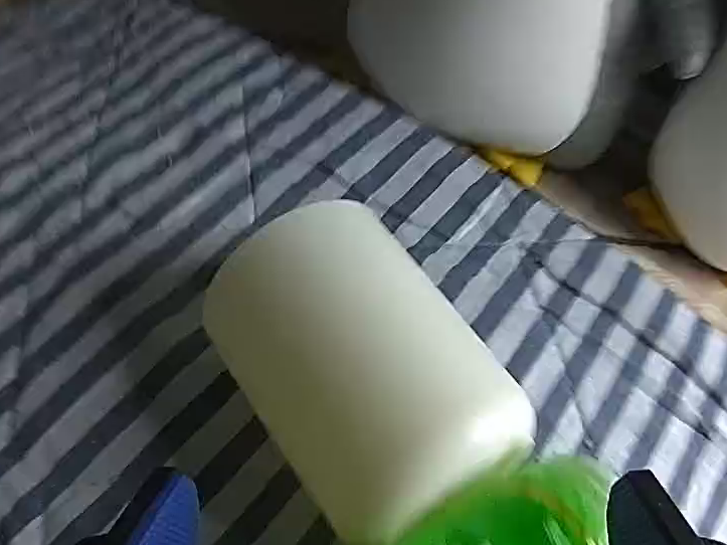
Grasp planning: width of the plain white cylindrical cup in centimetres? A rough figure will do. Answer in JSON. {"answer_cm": 7}
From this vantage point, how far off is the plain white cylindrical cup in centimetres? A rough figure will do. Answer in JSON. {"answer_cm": 17}
